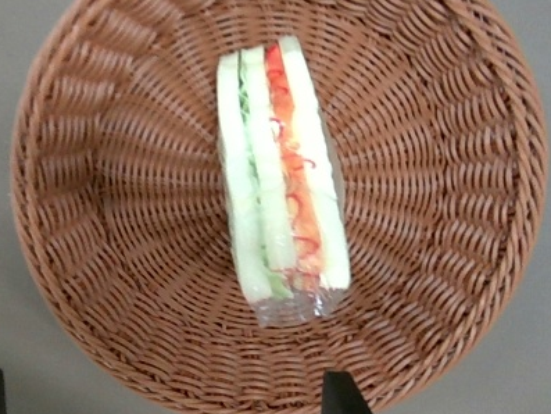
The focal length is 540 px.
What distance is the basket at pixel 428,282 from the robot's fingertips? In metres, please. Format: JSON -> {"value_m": 0.225}
